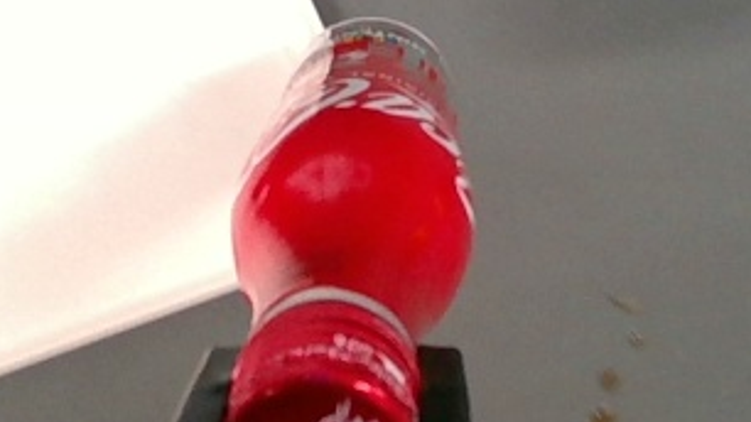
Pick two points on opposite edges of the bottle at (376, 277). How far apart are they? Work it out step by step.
Physical size ≈ 4.4 cm
Edge pixels: (237, 273), (462, 281)
Size in pixels = √((462 − 237)² + (281 − 273)²) = 225 px
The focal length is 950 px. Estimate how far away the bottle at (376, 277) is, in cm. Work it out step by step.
Distance from the camera = focal length × physical size ÷ size in pixels = 950 × 4.4 ÷ 225 = 18.6 cm
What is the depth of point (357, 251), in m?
0.164
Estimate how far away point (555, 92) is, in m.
0.439
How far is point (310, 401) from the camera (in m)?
0.122
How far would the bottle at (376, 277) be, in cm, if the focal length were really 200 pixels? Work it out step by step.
Distance from the camera = focal length × physical size ÷ size in pixels = 200 × 4.4 ÷ 225 = 3.9 cm
